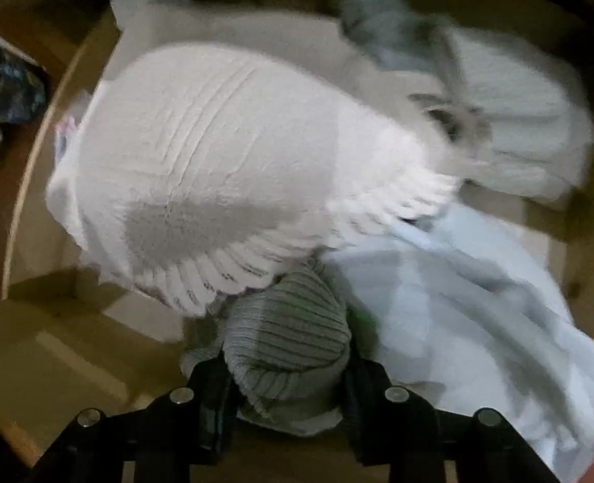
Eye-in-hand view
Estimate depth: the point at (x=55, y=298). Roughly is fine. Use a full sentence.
The camera is separated from the point at (x=55, y=298) by 0.19 meters.
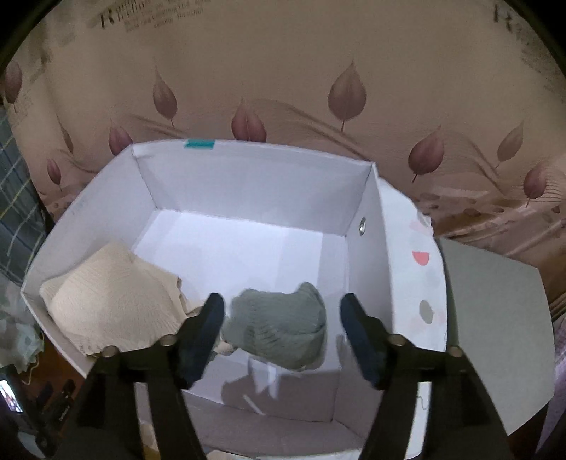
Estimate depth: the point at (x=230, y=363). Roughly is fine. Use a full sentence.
The camera is separated from the point at (x=230, y=363) by 0.18 meters.
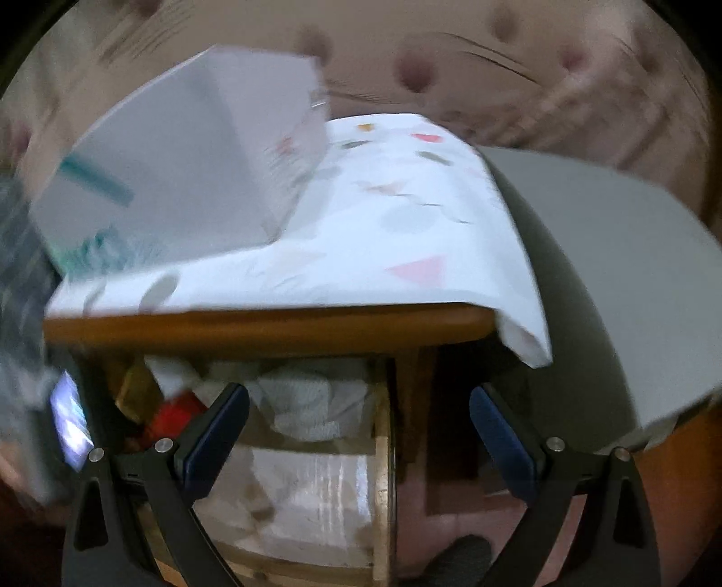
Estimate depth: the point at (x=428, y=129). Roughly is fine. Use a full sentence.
The camera is separated from the point at (x=428, y=129) by 0.29 meters.
